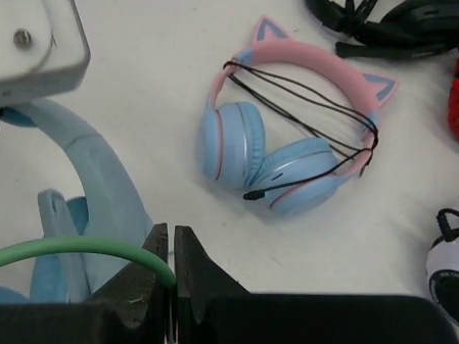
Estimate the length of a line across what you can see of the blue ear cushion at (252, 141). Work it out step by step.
Real size ~ 6.7 cm
Edges: (249, 103), (256, 173)
Apparent size = sqrt((256 - 249)**2 + (173 - 103)**2) = 70 px
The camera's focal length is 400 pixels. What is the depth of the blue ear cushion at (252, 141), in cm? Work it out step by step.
Distance from the camera = focal length * real size / apparent size = 400 * 6.7 / 70 = 38.3 cm
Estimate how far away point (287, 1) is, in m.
0.502
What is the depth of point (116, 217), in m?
0.180
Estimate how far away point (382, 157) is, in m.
0.435
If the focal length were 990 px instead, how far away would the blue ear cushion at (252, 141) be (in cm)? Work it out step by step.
Distance from the camera = focal length * real size / apparent size = 990 * 6.7 / 70 = 94.8 cm
